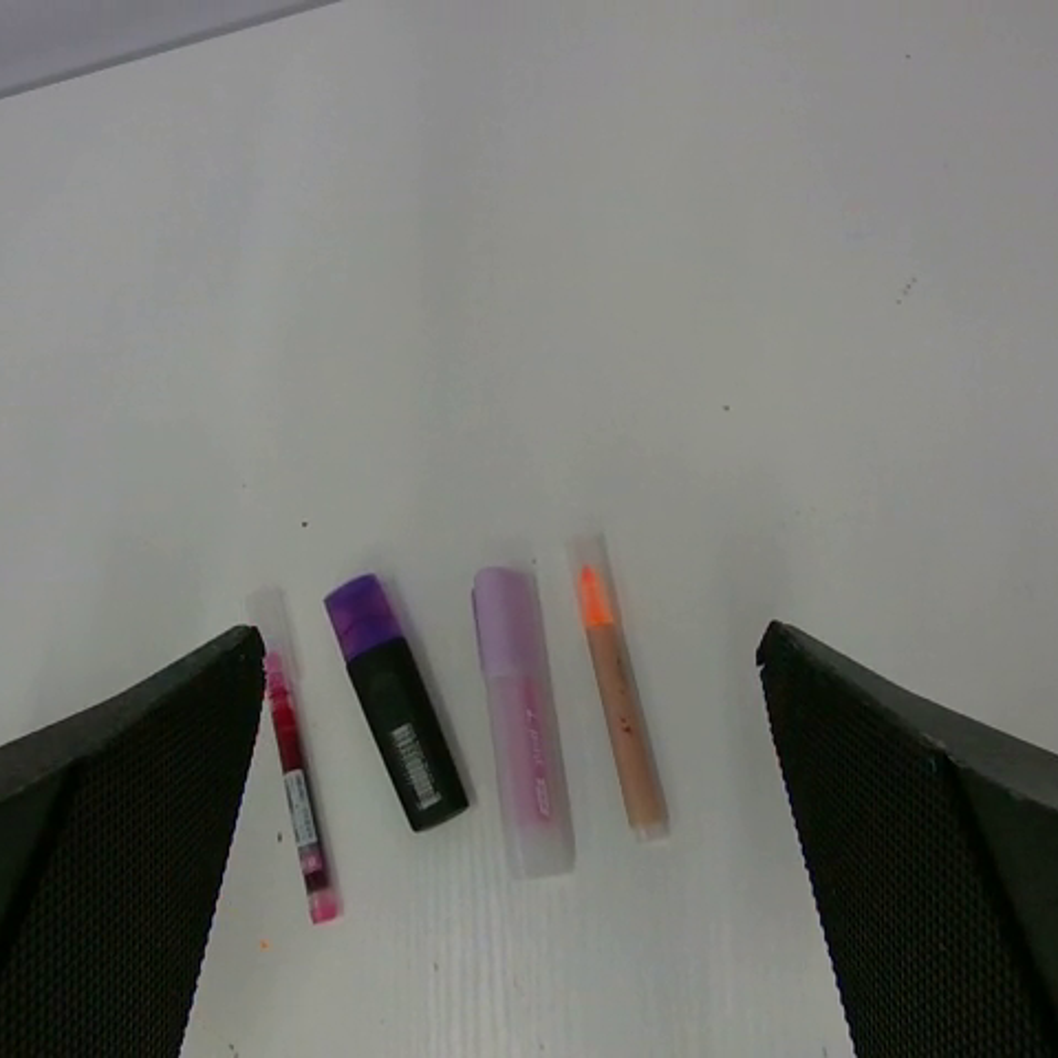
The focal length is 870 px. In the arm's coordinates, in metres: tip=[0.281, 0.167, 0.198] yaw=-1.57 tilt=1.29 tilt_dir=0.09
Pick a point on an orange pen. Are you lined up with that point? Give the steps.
Orange pen: pixel (644, 803)
Spot straight below the gripper: (661, 783)
Error right in the image ≈ -0.006 m
Error up in the image ≈ -0.008 m
Image right, in the arm's axes = (cos(yaw), sin(yaw)) = (cos(-1.57), sin(-1.57)) = (0.001, -1.000)
Image up, in the arm's axes = (-sin(yaw), cos(yaw)) = (1.000, 0.001)
Move = error right · image right + error up · image up = -0.006 · (0.001, -1.000) + (-0.008) · (1.000, 0.001) = (-0.008, 0.006) m
Target = tip + move = (0.281, 0.167) + (-0.008, 0.006) = (0.273, 0.173) m
Length of the move = √((-0.008)² + 0.006²) = 0.010 m
Lined up (within 0.02 m)? 0.010 < 0.02, so yes
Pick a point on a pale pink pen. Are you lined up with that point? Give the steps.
Pale pink pen: pixel (508, 605)
Spot straight below the gripper: (661, 783)
Error right in the image ≈ -0.053 m
Error up in the image ≈ 0.068 m
Image right, in the arm's axes = (cos(yaw), sin(yaw)) = (cos(-1.57), sin(-1.57)) = (0.001, -1.000)
Image up, in the arm's axes = (-sin(yaw), cos(yaw)) = (1.000, 0.001)
Move = error right · image right + error up · image up = -0.053 · (0.001, -1.000) + 0.068 · (1.000, 0.001) = (0.068, 0.053) m
Target = tip + move = (0.281, 0.167) + (0.068, 0.053) = (0.349, 0.220) m
Length of the move = √(0.068² + 0.053²) = 0.086 m
Lined up (within 0.02 m)? 0.086 ≥ 0.02, so no
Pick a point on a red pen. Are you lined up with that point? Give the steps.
Red pen: pixel (267, 605)
Spot straight below the gripper: (661, 783)
Error right in the image ≈ -0.171 m
Error up in the image ≈ 0.084 m
Image right, in the arm's axes = (cos(yaw), sin(yaw)) = (cos(-1.57), sin(-1.57)) = (0.001, -1.000)
Image up, in the arm's axes = (-sin(yaw), cos(yaw)) = (1.000, 0.001)
Move = error right · image right + error up · image up = -0.171 · (0.001, -1.000) + 0.084 · (1.000, 0.001) = (0.084, 0.171) m
Target = tip + move = (0.281, 0.167) + (0.084, 0.171) = (0.365, 0.338) m
Length of the move = √(0.084² + 0.171²) = 0.191 m
Lined up (within 0.02 m)? 0.191 ≥ 0.02, so no
